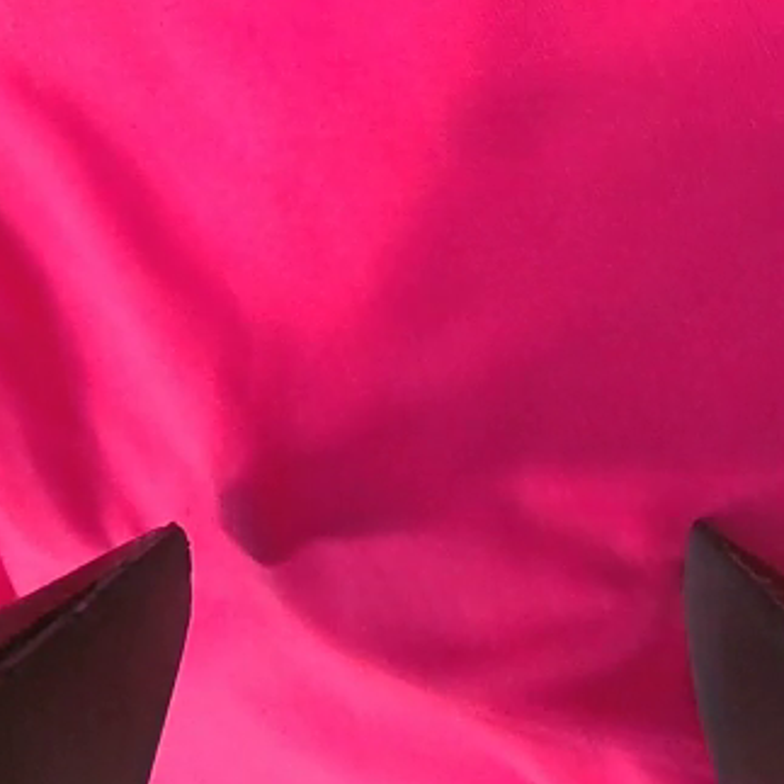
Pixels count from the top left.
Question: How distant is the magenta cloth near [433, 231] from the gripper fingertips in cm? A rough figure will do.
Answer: Something like 5 centimetres.

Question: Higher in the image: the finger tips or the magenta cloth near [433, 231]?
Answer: In the image, the magenta cloth near [433, 231] appears higher than the finger tips.

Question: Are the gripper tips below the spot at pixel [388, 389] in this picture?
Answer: Yes.

